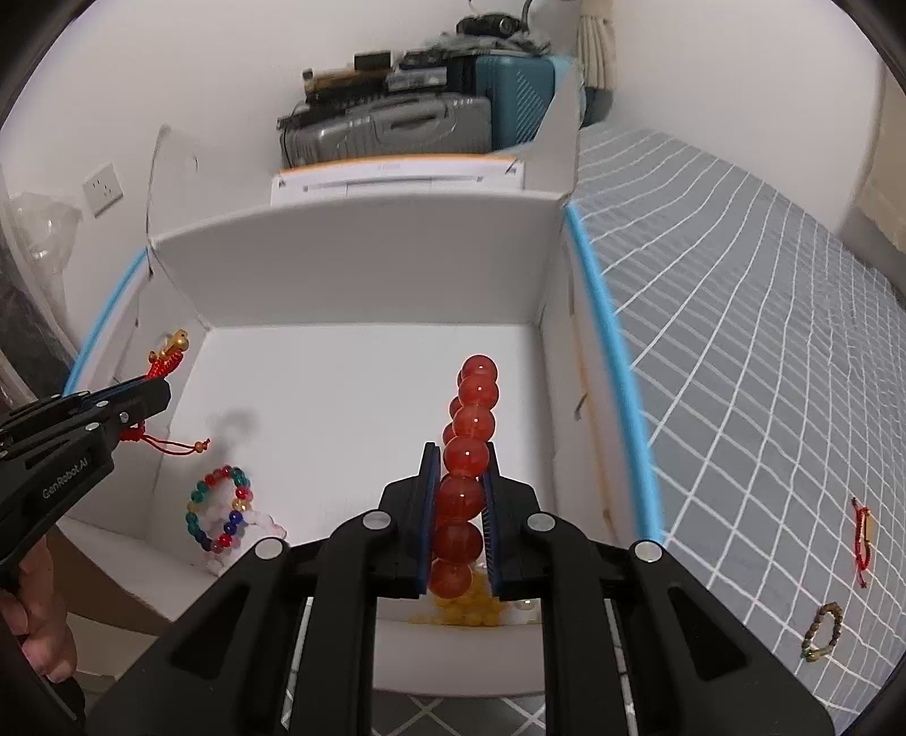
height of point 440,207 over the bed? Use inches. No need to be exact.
5

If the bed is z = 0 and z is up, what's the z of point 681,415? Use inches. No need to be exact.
0

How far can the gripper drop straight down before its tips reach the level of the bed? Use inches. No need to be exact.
4

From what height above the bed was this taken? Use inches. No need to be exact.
8

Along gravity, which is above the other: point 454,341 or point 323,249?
point 323,249

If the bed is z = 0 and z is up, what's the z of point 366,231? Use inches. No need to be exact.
4

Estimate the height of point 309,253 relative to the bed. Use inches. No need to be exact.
4

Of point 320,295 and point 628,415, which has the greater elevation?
point 628,415

